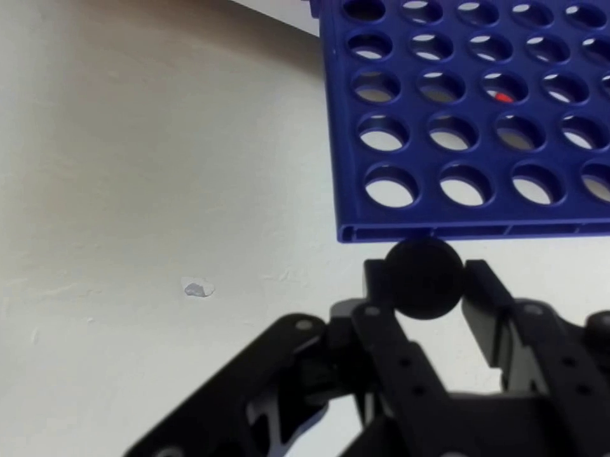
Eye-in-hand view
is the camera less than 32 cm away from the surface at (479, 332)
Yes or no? yes
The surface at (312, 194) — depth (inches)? 14.6 in
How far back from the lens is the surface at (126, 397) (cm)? 25.3 cm
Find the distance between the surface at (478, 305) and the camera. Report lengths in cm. 14.6 cm
